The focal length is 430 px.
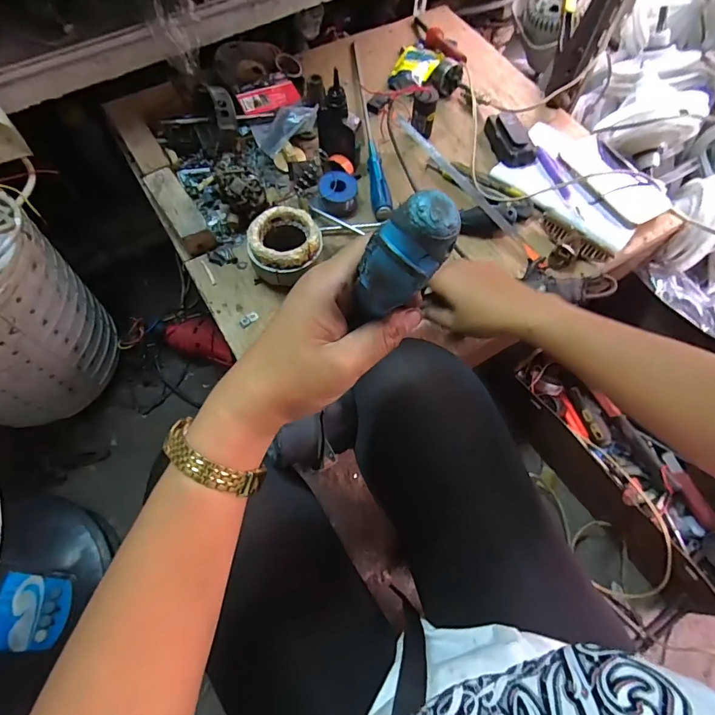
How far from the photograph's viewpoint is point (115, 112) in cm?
61.3

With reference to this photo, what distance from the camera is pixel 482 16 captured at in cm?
96.6

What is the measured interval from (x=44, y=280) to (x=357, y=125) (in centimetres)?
47.7

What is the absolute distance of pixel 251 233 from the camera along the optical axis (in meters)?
0.515

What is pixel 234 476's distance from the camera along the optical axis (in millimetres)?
228

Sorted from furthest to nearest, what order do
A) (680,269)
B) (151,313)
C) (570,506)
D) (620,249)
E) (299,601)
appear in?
(151,313) → (570,506) → (680,269) → (620,249) → (299,601)

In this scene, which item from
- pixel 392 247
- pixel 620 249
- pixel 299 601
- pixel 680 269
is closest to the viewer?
pixel 392 247

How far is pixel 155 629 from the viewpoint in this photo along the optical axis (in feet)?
0.709

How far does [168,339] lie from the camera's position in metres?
0.839

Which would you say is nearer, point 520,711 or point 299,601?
point 520,711

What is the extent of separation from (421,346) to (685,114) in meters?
0.605

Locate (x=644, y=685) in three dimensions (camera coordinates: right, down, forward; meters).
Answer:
(0.139, 0.159, 0.209)

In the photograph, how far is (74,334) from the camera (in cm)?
67.7

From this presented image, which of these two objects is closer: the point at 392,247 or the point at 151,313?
the point at 392,247

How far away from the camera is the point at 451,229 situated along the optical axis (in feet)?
0.535

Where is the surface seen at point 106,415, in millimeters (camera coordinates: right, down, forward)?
(-474, 110, 812)

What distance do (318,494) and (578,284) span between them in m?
0.543

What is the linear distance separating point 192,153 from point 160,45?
0.503 ft

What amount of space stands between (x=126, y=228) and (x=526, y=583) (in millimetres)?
964

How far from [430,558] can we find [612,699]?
0.208m

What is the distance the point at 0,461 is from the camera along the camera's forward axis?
68.0 centimetres

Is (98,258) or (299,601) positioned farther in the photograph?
(98,258)

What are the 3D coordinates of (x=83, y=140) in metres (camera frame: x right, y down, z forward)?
(-0.520, -0.412, 0.815)
